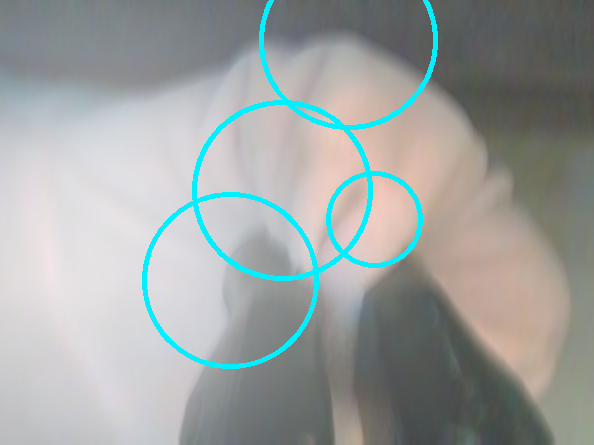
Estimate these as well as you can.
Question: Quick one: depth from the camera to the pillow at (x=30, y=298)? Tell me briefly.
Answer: Estimated at 12.1 centimetres.

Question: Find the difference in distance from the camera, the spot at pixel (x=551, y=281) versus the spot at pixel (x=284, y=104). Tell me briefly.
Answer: About 3.0 centimetres.

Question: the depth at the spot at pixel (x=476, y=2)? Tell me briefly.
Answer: Its depth is about 11.1 centimetres.

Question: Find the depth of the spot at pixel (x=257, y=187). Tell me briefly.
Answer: Its depth is about 9.6 centimetres.

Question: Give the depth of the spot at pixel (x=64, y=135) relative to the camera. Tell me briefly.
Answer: 13.0 centimetres, roughly.

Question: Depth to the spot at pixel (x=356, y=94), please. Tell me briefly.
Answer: Its depth is about 9.0 centimetres.

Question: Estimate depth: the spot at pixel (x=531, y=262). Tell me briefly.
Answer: Approximately 11.9 centimetres.

